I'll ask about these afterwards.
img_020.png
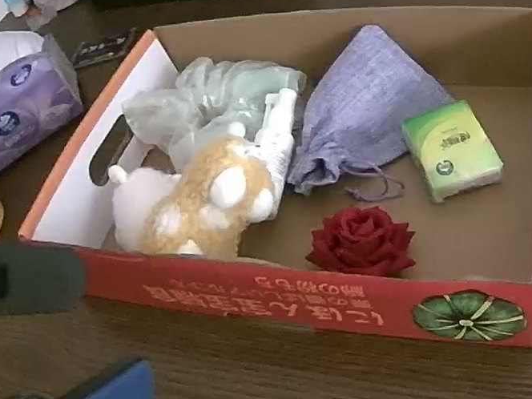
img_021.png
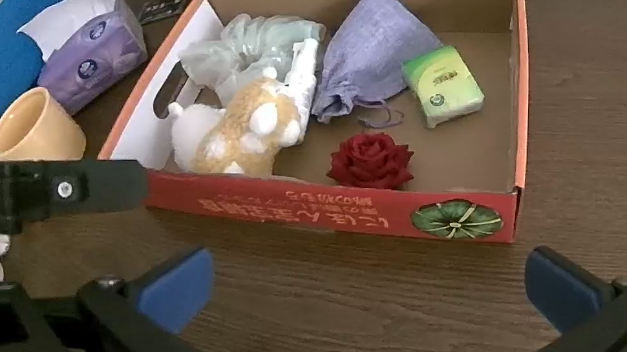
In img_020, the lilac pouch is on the right.
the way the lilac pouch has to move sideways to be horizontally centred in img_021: right.
